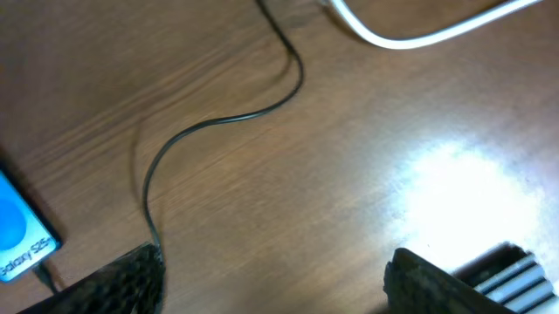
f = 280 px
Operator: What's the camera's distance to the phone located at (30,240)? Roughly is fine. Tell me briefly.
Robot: Somewhere near 291 mm.
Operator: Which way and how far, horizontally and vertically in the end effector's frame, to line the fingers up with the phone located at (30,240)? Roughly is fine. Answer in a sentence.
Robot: You'd move 257 mm left and 129 mm down.
